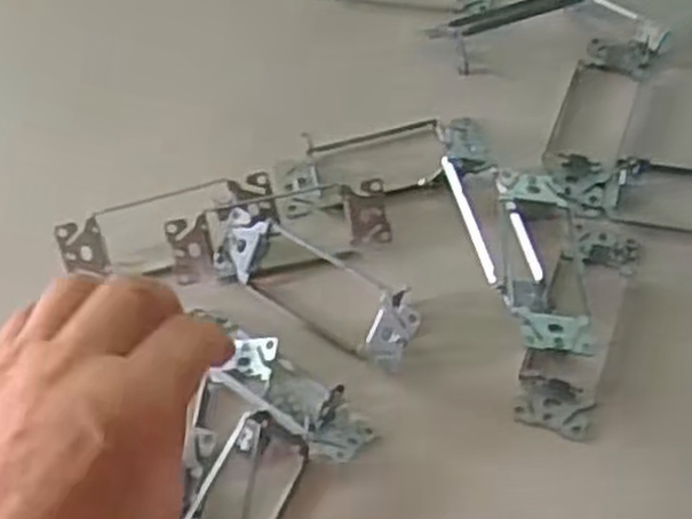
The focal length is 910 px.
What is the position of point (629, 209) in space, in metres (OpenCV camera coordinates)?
(0.139, -0.024, 0.448)

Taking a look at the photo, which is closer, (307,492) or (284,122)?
(307,492)

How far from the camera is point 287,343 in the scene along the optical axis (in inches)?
16.96

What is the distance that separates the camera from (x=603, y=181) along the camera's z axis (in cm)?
45.8

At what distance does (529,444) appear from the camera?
397mm

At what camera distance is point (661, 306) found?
0.426 m

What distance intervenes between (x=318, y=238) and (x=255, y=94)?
0.095 meters

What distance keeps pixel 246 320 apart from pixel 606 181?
0.628 ft

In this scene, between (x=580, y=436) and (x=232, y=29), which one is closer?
(x=580, y=436)

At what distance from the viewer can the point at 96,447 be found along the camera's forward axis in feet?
0.929

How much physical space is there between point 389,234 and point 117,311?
168mm

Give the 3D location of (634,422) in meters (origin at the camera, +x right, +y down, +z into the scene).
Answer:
(0.126, 0.071, 0.399)

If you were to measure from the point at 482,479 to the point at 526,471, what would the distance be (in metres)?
0.019

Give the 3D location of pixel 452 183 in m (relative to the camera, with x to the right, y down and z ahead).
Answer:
(0.051, -0.036, 0.438)

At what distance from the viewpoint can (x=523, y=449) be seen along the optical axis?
1.296 ft

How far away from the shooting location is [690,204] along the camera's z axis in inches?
17.73

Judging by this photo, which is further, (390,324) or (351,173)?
(351,173)

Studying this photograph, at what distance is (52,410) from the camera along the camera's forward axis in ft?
0.942

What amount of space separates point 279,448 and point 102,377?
0.135m

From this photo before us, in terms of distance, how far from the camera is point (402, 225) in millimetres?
455

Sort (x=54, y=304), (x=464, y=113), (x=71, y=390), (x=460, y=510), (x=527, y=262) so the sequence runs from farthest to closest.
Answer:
(x=464, y=113) → (x=527, y=262) → (x=460, y=510) → (x=54, y=304) → (x=71, y=390)

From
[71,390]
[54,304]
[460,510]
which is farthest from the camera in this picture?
[460,510]

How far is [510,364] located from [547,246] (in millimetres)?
63
